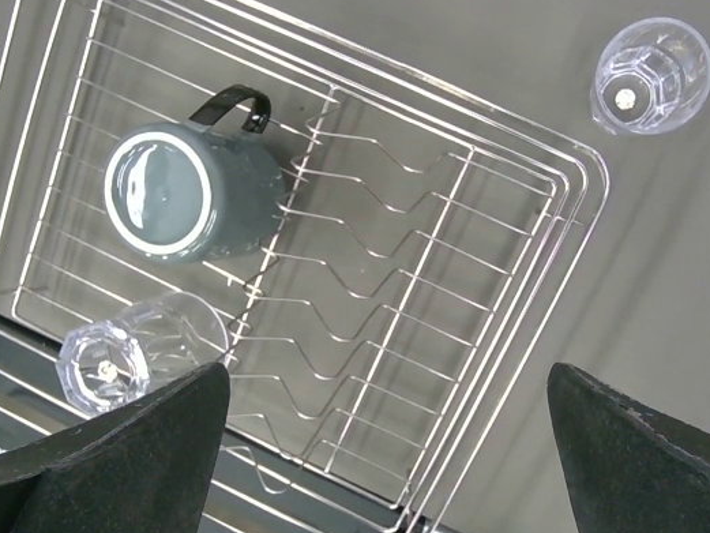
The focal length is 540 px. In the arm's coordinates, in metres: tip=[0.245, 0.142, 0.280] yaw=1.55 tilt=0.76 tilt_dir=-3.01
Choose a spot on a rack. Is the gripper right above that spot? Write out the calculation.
Rack: pixel (390, 314)
Going straight down, the gripper lands at: (442, 286)
Offset right in the picture: about -0.041 m
Offset up in the picture: about -0.023 m
Picture right, in the arm's axes = (cos(yaw), sin(yaw)) = (cos(1.55), sin(1.55)) = (0.021, 1.000)
Picture up, in the arm's axes = (-sin(yaw), cos(yaw)) = (-1.000, 0.021)
Move = offset right * picture right + offset up * picture up = -0.041 * (0.021, 1.000) + (-0.023) * (-1.000, 0.021) = (0.022, -0.041) m
New position = tip + move = (0.245, 0.142) + (0.022, -0.041) = (0.267, 0.101) m
Distance to move = sqrt(0.022^2 + (-0.041)^2) = 0.047 m
Lined up (within 0.02 m)? 0.047 >= 0.02, so no
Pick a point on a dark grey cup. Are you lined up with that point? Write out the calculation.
Dark grey cup: pixel (192, 194)
Going straight down, the gripper lands at: (442, 286)
Offset right in the picture: about -0.138 m
Offset up in the picture: about 0.062 m
Picture right, in the arm's axes = (cos(yaw), sin(yaw)) = (cos(1.55), sin(1.55)) = (0.021, 1.000)
Picture up, in the arm's axes = (-sin(yaw), cos(yaw)) = (-1.000, 0.021)
Move = offset right * picture right + offset up * picture up = -0.138 * (0.021, 1.000) + 0.062 * (-1.000, 0.021) = (-0.065, -0.137) m
New position = tip + move = (0.245, 0.142) + (-0.065, -0.137) = (0.180, 0.005) m
Distance to move = sqrt((-0.065)^2 + (-0.137)^2) = 0.152 m
Lined up (within 0.02 m)? 0.152 >= 0.02, so no
